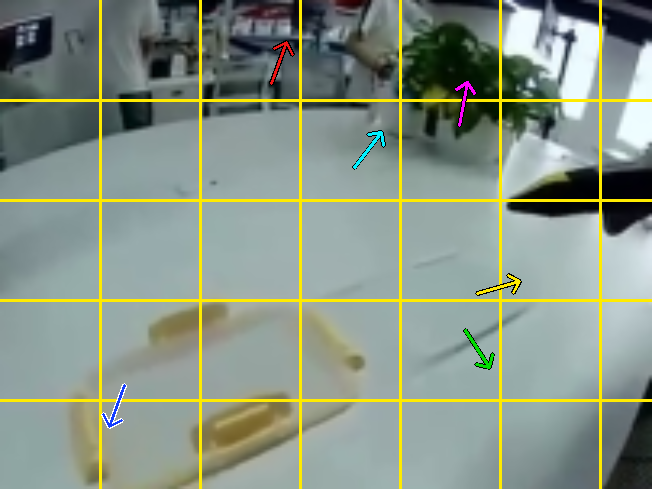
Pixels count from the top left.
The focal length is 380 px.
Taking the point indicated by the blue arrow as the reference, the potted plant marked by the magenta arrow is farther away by 53.7 cm.
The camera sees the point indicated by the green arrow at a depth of 27.0 cm.
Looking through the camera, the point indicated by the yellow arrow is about 38.9 cm away.
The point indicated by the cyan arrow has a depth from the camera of 100.8 cm.
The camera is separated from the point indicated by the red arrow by 524.2 cm.
